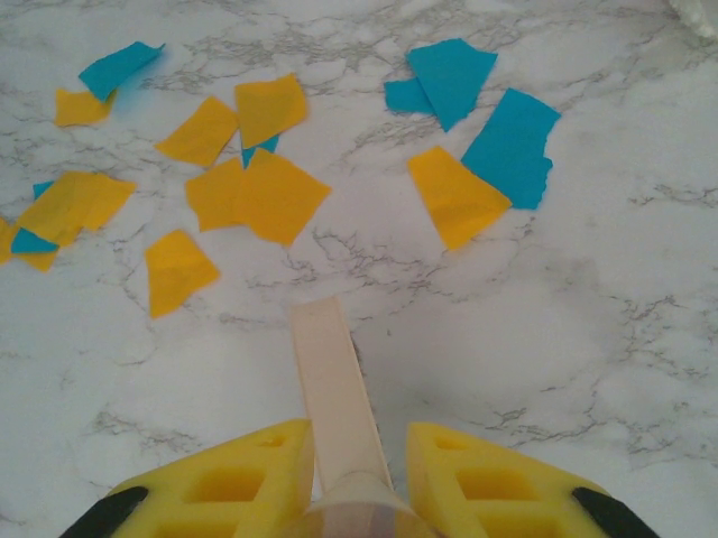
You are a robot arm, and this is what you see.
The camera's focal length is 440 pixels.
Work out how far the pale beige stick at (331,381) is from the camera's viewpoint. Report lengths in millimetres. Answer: 153 millimetres
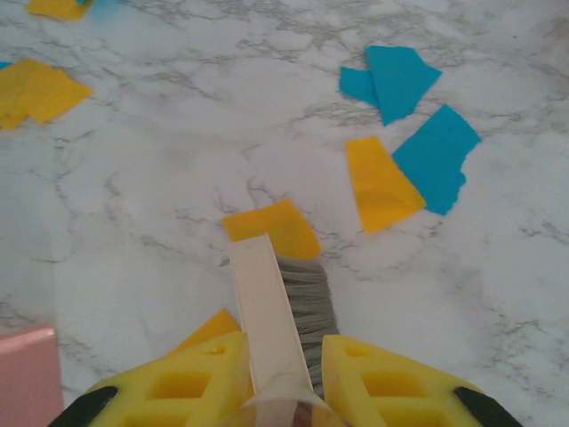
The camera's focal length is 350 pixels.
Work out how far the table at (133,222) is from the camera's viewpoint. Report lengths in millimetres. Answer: 244 millimetres
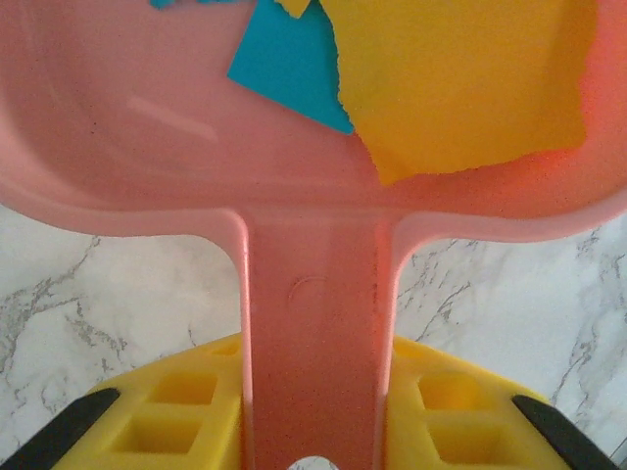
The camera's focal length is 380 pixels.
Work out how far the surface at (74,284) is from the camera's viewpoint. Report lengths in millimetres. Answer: 107 millimetres
